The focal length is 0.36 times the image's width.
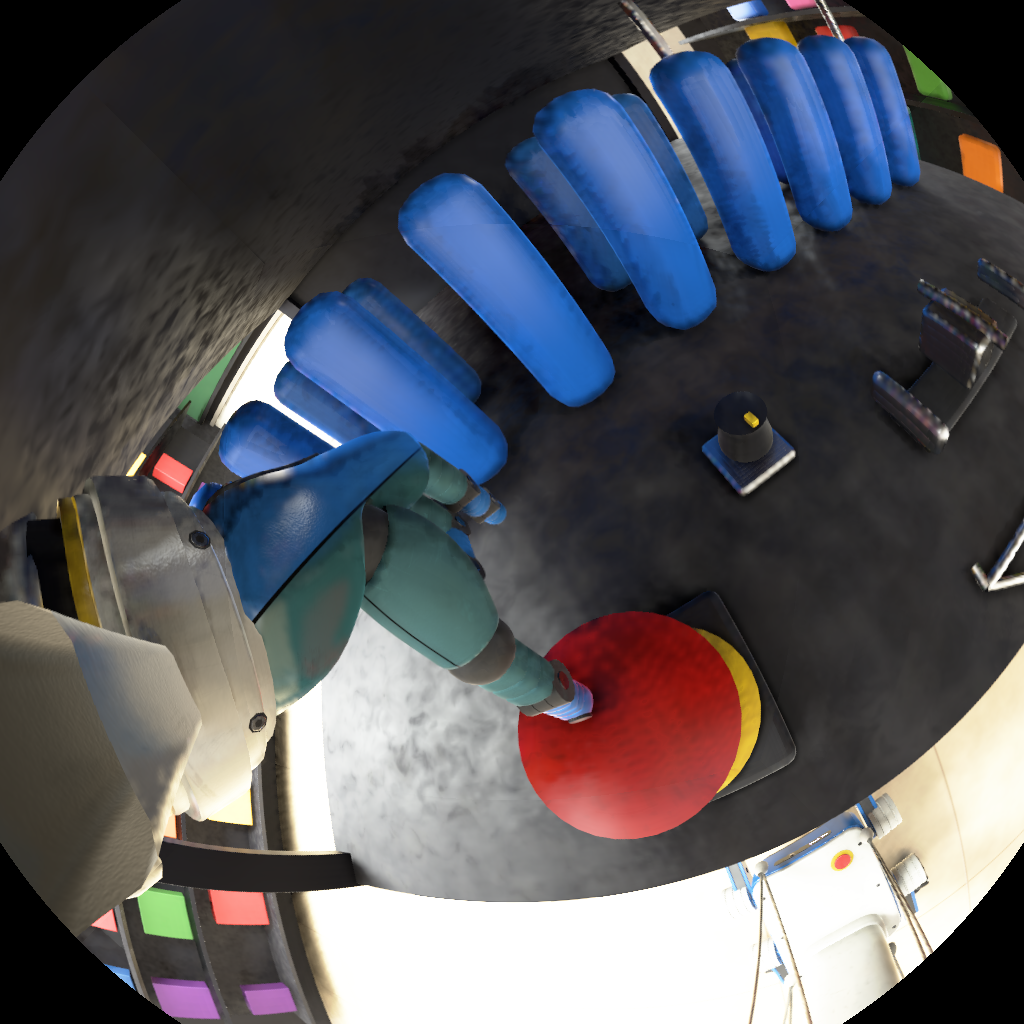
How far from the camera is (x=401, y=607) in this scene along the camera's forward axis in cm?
8.2

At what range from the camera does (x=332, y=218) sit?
57.2cm

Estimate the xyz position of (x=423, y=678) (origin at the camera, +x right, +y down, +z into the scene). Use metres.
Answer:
(-0.094, 0.176, 0.354)

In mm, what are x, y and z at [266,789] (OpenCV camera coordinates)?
(-1918, 2168, 1824)

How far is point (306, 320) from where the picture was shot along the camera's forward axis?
24.2cm

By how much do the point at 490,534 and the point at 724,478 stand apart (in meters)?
0.239

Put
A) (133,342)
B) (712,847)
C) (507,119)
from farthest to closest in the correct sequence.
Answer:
(507,119), (133,342), (712,847)

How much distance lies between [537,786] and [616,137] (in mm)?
429

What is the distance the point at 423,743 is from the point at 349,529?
33.7 centimetres

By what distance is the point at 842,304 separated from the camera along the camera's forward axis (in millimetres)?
224

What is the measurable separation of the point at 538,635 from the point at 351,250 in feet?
4.254

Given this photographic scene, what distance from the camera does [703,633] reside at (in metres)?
0.194

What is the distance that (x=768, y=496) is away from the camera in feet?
0.739

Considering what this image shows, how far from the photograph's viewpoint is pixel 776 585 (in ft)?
0.647

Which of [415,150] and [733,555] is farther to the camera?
[415,150]

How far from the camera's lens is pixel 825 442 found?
0.678ft

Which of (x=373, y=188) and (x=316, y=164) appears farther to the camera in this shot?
(x=373, y=188)

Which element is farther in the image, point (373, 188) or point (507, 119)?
point (507, 119)

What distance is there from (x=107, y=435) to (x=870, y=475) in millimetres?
693

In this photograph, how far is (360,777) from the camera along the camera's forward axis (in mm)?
338

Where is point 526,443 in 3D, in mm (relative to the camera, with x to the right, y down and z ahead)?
(17, -80, 424)

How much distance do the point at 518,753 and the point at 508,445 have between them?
336 millimetres

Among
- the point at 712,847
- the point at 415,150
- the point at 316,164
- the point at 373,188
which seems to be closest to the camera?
the point at 712,847
